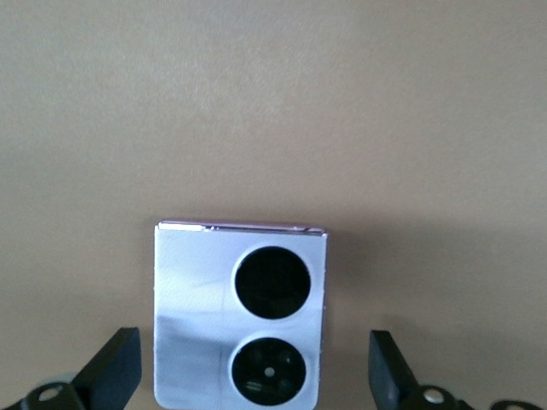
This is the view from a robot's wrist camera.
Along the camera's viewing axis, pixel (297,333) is 17cm out.
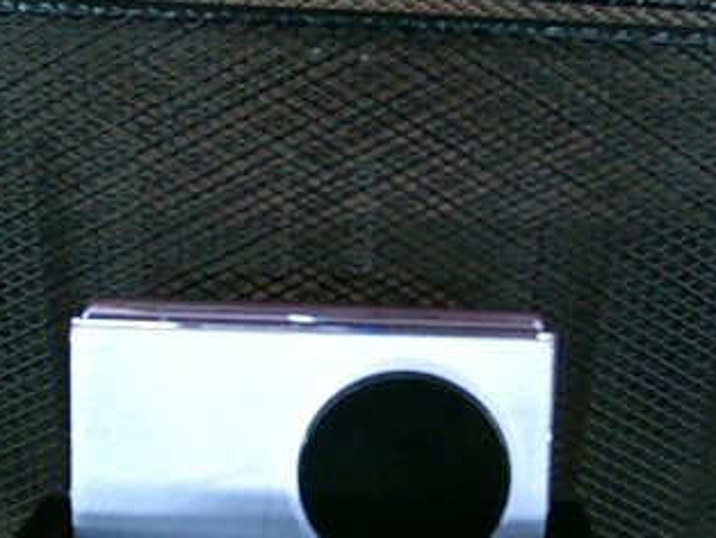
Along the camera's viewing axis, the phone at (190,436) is 14cm out.
